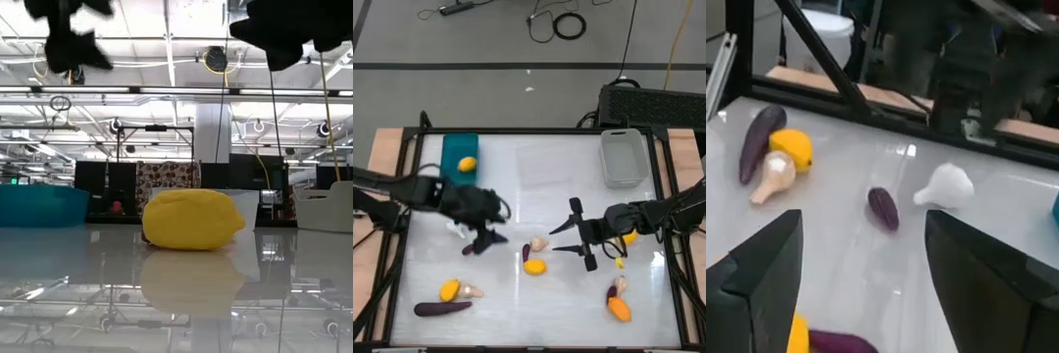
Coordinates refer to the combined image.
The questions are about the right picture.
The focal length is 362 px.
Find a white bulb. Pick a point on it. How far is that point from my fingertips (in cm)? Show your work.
Where the fingertips would meet: pixel (870, 224), depth ≈ 10.9 cm
White bulb: pixel (945, 185), depth ≈ 42.8 cm
Forward = object depth - fingertip depth = 42.8 - 10.9 = 31.9 cm
Right of the fingertips ≈ 12.0 cm
Down from the fingertips ≈ 0.8 cm
Total distance = √(forward² + right² + down²) = √(31.9² + 12.0² + 0.8²) = 34.1 cm
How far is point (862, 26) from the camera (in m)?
2.50
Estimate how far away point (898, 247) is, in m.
0.39
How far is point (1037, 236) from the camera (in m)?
0.43
